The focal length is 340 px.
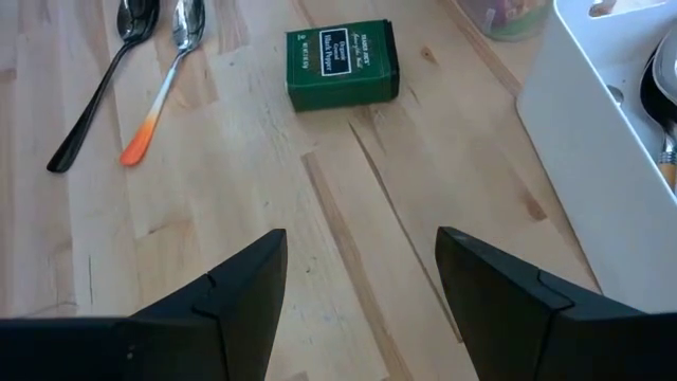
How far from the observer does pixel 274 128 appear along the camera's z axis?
268 millimetres

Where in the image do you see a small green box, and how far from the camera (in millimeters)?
[343, 64], 247 millimeters

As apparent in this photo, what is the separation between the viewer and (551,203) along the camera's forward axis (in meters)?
0.22

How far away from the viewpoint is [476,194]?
0.752 feet

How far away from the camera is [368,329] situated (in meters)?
0.20

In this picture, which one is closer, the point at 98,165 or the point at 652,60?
the point at 652,60

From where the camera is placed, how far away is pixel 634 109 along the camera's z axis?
0.762 feet

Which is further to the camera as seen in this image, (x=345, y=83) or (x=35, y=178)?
(x=35, y=178)

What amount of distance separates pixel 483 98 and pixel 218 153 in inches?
8.09

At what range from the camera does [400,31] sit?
0.29 meters

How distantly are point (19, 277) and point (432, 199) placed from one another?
29.3 cm

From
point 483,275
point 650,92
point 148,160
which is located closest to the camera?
point 483,275

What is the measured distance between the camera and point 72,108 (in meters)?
0.30

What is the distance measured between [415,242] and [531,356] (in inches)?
5.98

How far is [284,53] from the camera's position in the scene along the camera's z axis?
0.977 feet

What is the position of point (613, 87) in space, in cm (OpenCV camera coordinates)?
(19.6, -7.2, 24.1)

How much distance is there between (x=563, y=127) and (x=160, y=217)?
269 millimetres

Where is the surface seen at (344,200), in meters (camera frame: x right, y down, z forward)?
(0.005, 0.008, 0.238)
